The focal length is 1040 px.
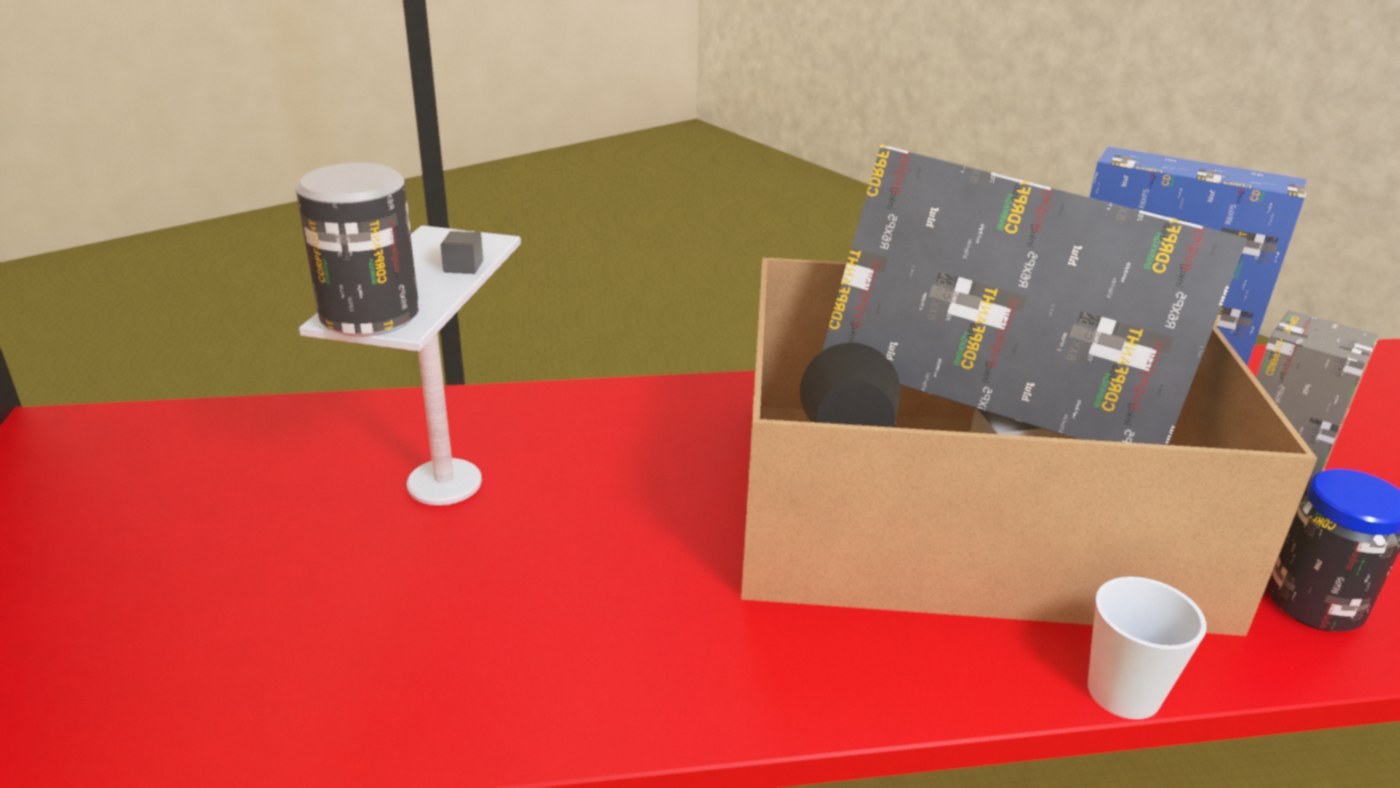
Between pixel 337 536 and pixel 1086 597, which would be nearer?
pixel 1086 597

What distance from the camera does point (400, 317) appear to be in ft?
2.54

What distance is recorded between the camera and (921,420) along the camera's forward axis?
1.08 metres

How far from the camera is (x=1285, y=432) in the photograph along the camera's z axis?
2.547 feet

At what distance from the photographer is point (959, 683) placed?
77.5 centimetres

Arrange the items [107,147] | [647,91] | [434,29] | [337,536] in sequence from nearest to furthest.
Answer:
[337,536] → [107,147] → [434,29] → [647,91]

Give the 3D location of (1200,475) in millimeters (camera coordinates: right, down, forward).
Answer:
(361, 59, 754)

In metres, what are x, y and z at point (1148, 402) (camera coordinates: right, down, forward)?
(0.380, 0.007, 0.885)

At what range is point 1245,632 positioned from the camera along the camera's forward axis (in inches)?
32.49

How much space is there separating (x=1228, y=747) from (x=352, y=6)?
3.59 m

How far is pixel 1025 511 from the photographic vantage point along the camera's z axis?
0.78 metres

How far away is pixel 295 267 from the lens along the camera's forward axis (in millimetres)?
3471

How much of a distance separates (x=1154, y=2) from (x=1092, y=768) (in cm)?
240.9

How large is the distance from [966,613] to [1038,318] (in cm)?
26.0

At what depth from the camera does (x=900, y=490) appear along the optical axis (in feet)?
2.56

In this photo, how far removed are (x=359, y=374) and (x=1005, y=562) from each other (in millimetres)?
2392

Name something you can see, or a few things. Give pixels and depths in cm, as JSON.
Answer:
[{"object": "box", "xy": [1032, 298], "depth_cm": 89.5}, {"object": "can", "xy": [359, 248], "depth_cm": 73.2}]

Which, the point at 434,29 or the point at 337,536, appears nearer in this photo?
the point at 337,536
